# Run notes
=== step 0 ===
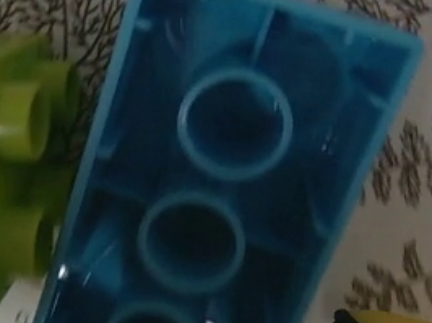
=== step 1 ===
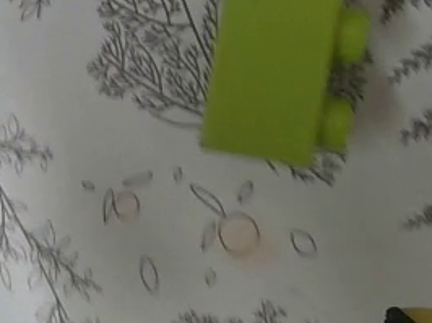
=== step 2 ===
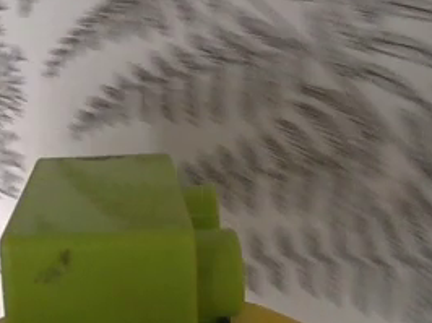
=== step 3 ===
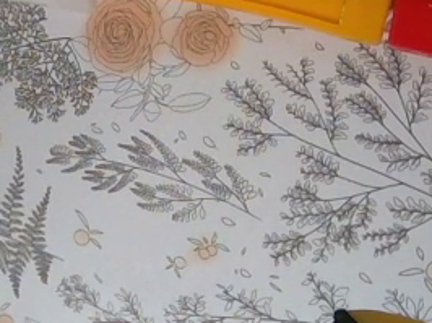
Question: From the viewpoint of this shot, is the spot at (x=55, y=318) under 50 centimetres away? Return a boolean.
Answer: true

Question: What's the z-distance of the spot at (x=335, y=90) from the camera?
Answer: 27.9 centimetres

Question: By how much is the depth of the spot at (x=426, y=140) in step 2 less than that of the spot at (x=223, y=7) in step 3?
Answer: 16.5 centimetres

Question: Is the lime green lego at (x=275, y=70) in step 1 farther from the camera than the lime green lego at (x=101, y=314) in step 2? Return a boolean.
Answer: true

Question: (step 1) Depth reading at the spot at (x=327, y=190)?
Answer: 14.2 centimetres

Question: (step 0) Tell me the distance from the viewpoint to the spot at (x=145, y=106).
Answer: 8.9 centimetres

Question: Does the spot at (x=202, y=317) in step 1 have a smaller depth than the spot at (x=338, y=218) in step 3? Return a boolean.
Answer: true

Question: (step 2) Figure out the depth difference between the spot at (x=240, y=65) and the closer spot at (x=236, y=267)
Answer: 3.6 centimetres

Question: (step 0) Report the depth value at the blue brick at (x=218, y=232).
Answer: 8.2 centimetres

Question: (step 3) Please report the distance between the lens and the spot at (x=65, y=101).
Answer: 31.5 centimetres

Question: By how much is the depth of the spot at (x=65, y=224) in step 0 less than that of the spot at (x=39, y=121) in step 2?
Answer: 4.1 centimetres

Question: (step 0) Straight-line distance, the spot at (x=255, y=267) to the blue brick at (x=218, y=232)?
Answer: 0.8 centimetres

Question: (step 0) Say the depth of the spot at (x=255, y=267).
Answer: 8.7 centimetres

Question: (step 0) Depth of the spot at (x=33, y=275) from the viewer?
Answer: 7.8 centimetres

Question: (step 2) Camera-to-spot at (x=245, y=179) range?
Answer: 12.4 centimetres

